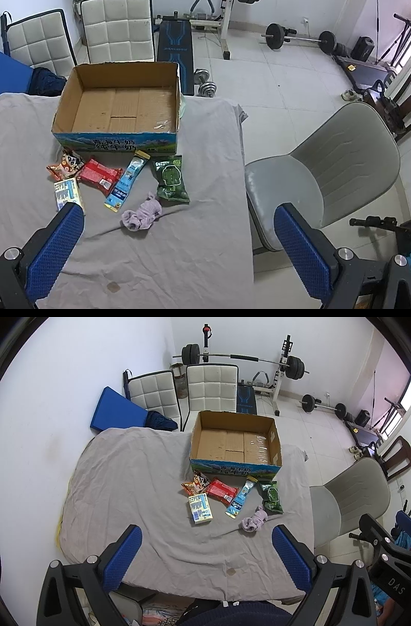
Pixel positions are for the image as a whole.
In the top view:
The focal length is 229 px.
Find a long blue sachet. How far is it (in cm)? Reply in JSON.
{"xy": [125, 182], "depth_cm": 57.2}
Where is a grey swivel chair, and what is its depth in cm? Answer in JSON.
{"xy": [325, 176], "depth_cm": 85.4}
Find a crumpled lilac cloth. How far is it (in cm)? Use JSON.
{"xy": [143, 213], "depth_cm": 52.8}
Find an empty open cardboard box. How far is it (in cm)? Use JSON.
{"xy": [121, 105], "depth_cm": 71.1}
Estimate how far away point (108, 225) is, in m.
0.513
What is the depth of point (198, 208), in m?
0.551
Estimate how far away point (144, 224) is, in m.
0.514
